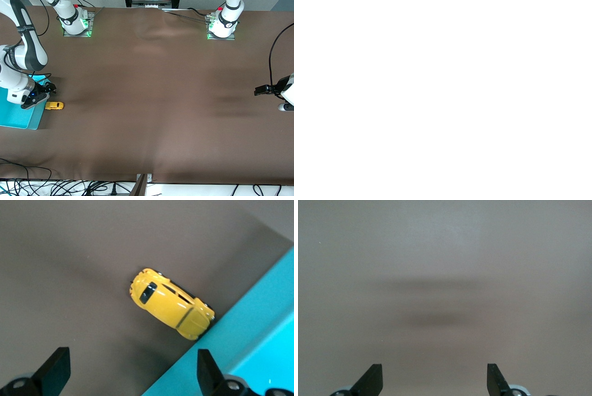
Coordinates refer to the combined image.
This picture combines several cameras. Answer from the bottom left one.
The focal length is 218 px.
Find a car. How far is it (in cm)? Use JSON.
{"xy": [171, 311], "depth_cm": 24.6}
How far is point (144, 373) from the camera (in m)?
0.292
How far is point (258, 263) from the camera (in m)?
0.263
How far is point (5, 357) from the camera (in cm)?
29.3
